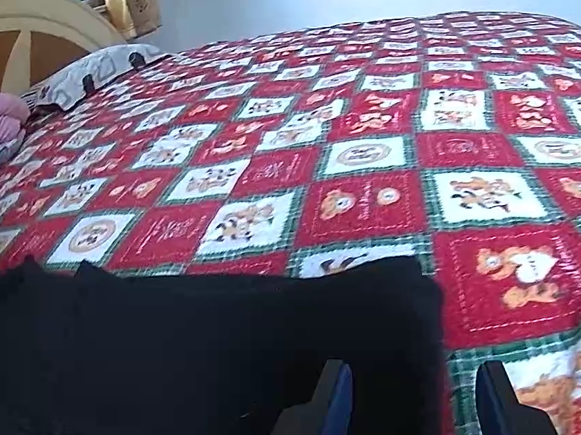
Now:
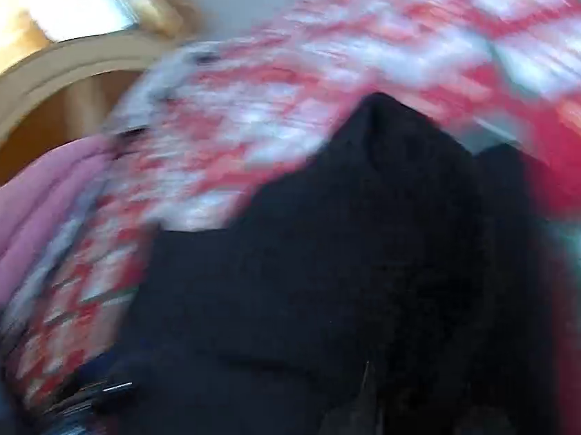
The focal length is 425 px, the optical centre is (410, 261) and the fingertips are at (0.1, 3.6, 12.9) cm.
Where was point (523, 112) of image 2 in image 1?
[436, 240]
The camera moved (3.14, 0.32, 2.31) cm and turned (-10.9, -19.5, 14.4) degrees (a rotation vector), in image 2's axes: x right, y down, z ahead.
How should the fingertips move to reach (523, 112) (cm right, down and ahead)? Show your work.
Same point in image 1: (436, 240)
Lens distortion: too large to triangulate
Estimated depth ≈ 22.8 cm
Right of the camera ≈ 6.5 cm
Down from the camera ≈ -8.6 cm
From the fingertips = (right, down, depth) - fingertips = (6.5, -8.6, 22.8) - (0.1, 3.6, 12.9) = (6.4, -12.2, 9.9) cm
If I closed now, would that point be between the fingertips? no
